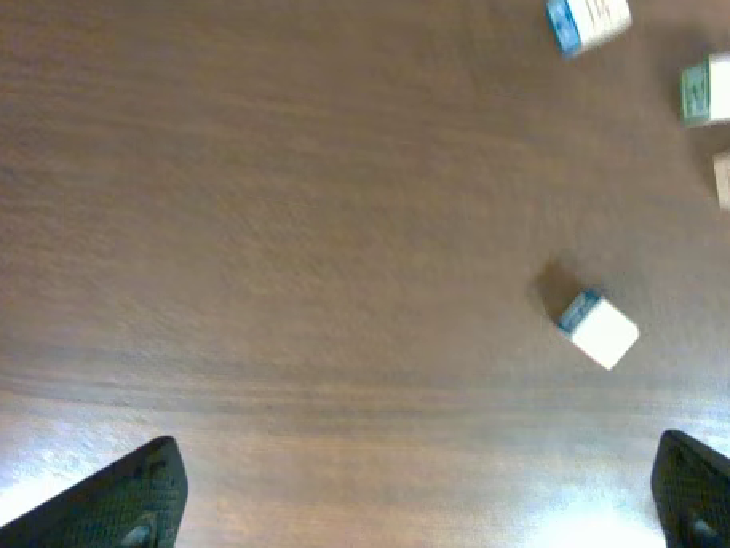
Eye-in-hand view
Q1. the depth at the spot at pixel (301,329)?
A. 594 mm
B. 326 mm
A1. B

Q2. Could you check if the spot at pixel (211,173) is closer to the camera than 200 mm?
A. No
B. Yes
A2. A

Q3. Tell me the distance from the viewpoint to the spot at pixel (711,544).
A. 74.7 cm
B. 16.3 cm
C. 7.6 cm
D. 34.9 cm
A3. C

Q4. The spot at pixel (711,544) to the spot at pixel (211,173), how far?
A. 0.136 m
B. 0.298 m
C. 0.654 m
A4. B

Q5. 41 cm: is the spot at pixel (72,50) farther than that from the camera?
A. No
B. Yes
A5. A

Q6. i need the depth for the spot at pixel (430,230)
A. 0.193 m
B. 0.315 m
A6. B

